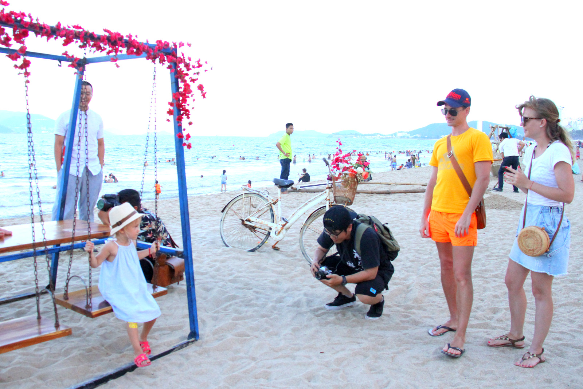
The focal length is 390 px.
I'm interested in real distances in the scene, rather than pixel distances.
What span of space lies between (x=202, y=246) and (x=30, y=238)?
3.17 meters

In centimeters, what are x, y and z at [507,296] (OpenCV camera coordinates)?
(233, 110, 423)

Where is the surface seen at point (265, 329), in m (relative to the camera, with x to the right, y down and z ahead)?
(-0.23, 1.19, 3.47)

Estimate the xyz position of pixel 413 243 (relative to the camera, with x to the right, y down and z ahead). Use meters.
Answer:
(1.95, 0.78, 6.27)

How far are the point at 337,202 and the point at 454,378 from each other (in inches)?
116

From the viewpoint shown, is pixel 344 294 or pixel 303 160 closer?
pixel 344 294

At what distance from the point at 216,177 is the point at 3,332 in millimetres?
23593

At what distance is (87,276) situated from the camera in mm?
4590

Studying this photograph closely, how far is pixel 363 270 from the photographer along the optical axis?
3.46 meters

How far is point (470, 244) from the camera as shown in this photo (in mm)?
2775

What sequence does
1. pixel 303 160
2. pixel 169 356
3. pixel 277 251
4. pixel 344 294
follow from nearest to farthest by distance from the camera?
pixel 169 356 → pixel 344 294 → pixel 277 251 → pixel 303 160

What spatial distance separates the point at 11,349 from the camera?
235cm

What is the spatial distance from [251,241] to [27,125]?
384cm

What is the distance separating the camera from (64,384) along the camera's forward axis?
263cm

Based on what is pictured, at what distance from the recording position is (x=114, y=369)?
2771 mm

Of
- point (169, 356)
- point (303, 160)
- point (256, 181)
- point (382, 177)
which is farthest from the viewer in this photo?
point (303, 160)

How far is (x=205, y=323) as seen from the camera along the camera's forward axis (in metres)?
3.55

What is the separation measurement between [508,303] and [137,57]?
4.13 m

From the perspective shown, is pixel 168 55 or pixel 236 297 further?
pixel 236 297

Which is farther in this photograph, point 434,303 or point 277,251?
point 277,251

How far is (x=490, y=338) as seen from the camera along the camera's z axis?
128 inches

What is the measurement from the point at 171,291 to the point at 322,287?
5.49 feet

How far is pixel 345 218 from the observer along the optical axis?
3266mm
